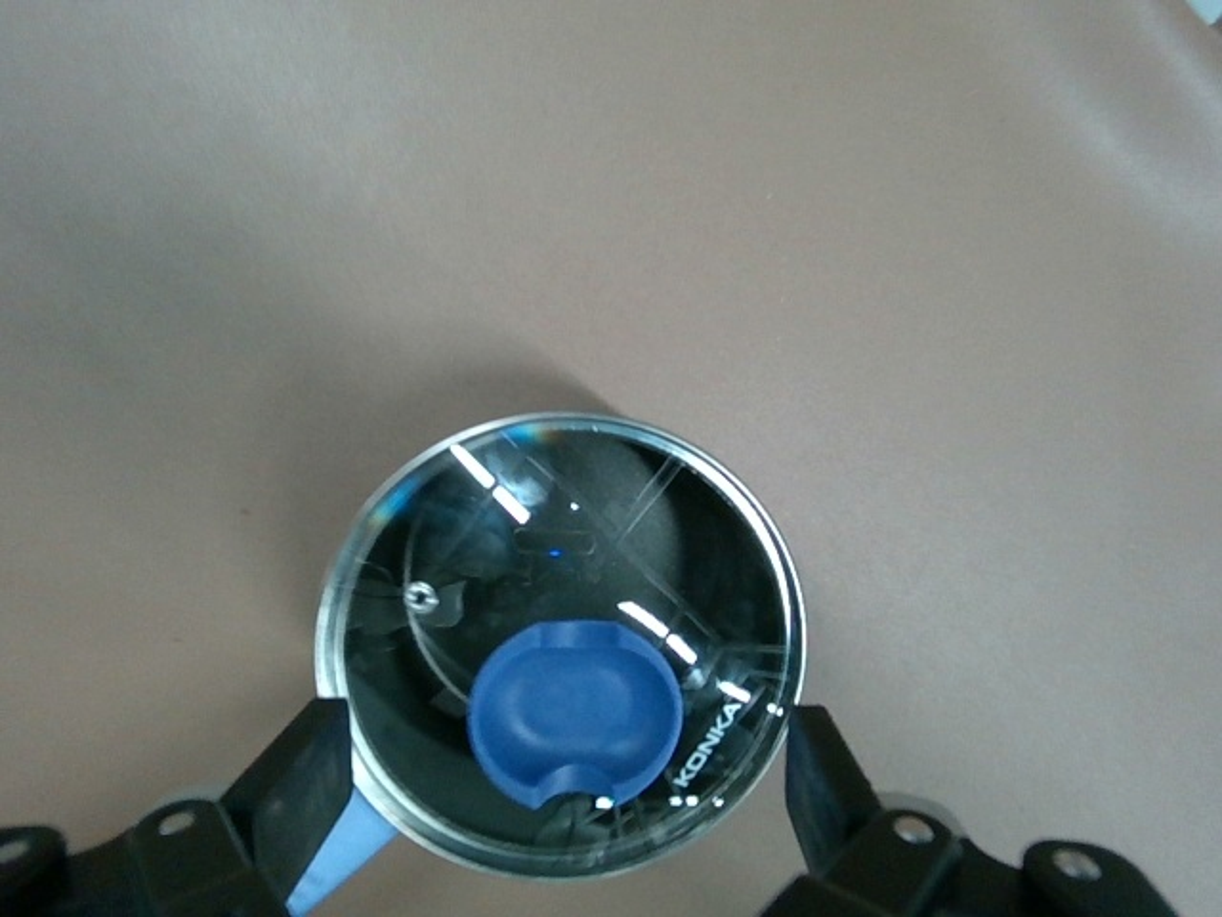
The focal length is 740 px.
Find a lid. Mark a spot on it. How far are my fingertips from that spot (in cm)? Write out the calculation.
Where the fingertips would meet: at (570, 746), depth ≈ 16.4 cm
Lid: at (562, 644), depth ≈ 21.0 cm
Ahead = object depth − fingertip depth = 21.0 − 16.4 = 4.6 cm
Right of the fingertips ≈ -0.5 cm
Down from the fingertips ≈ -1.2 cm
Straight-line distance = √(ahead² + right² + down²) = √(4.6² + (-0.5)² + (-1.2)²) = 4.8 cm
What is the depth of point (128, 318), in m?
0.31
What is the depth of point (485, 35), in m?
0.31
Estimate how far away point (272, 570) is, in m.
0.33
